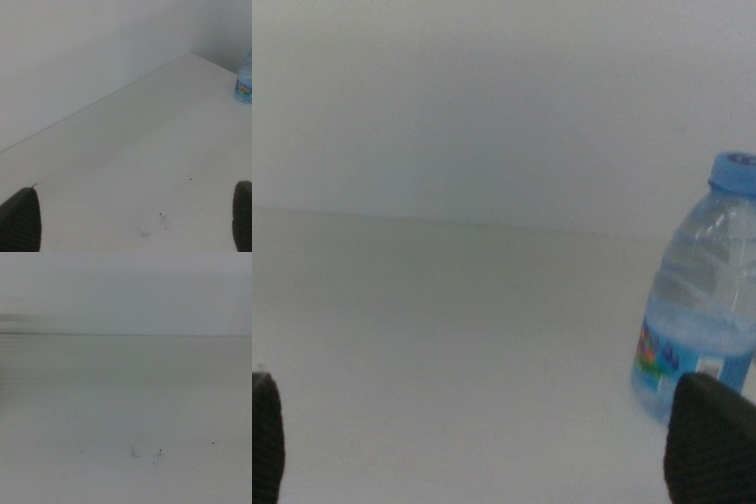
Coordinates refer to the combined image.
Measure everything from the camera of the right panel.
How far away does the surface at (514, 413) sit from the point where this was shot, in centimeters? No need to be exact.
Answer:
Approximately 41 cm
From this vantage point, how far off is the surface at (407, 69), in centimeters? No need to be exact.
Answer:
Approximately 57 cm
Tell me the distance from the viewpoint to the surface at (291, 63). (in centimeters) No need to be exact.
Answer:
Approximately 57 cm
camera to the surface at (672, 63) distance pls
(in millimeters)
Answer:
Approximately 589 mm
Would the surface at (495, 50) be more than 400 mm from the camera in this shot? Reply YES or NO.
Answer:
YES
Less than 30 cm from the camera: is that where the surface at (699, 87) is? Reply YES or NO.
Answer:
NO
